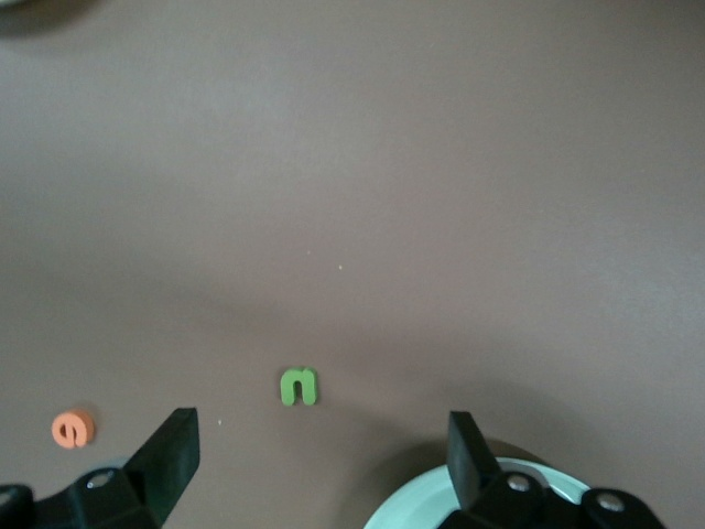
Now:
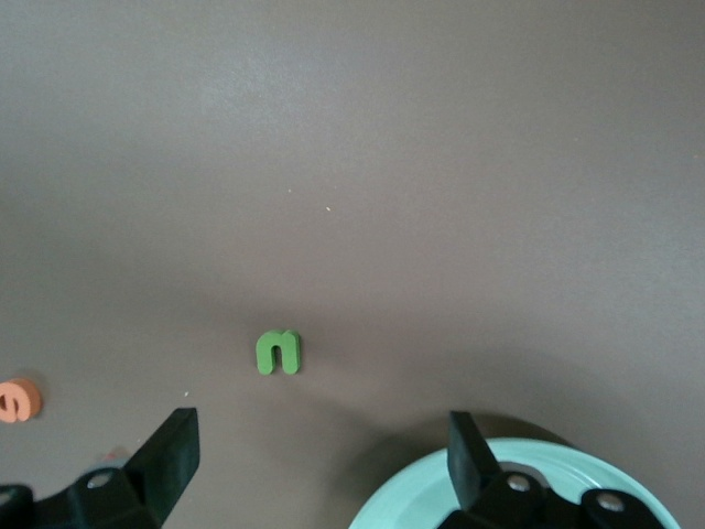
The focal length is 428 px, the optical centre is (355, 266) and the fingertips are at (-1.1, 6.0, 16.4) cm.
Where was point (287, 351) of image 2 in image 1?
[306, 385]
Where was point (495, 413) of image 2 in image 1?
[490, 437]
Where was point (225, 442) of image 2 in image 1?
[252, 464]
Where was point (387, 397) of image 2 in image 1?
[393, 421]
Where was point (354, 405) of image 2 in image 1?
[364, 429]
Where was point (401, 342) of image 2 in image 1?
[404, 374]
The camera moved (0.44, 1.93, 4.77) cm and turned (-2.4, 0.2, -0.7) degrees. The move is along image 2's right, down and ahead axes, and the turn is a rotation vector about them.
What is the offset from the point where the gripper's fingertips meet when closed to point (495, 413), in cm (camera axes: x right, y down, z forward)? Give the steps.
Same point in image 1: (490, 437)
Lens distortion: small, but the point shifts too little to triangulate reliably
Estimated depth ≈ 24.4 cm
Right of the camera = (x − centre x) × depth ÷ focal length = (495 − 355) × 24.4 ÷ 428 = 8.0 cm
Down from the camera = (y − centre y) × depth ÷ focal length = (413 − 266) × 24.4 ÷ 428 = 8.4 cm
Offset = (right, down, depth) − fingertips = (8.0, 8.4, 24.4) − (-1.1, 6.0, 16.4) = (9.1, 2.4, 8.0) cm
Is that point where the fingertips would close? no
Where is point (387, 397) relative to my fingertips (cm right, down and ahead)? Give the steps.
Same point in image 1: (393, 421)
Lens distortion: small
Corrected for the turn = (393, 421) rotated by (2.4, -0.2, 0.7) degrees = (389, 401)
Shift in y = 401 − 397 = 4 px, too small to triangulate
Estimated depth ≈ 24.8 cm
Right of the camera = (x − centre x) × depth ÷ focal length = (387 − 355) × 24.8 ÷ 428 = 1.9 cm
Down from the camera = (y − centre y) × depth ÷ focal length = (397 − 266) × 24.8 ÷ 428 = 7.6 cm
Offset = (right, down, depth) − fingertips = (1.9, 7.6, 24.8) − (-1.1, 6.0, 16.4) = (3.0, 1.6, 8.4) cm
Is that point where the fingertips would close? no
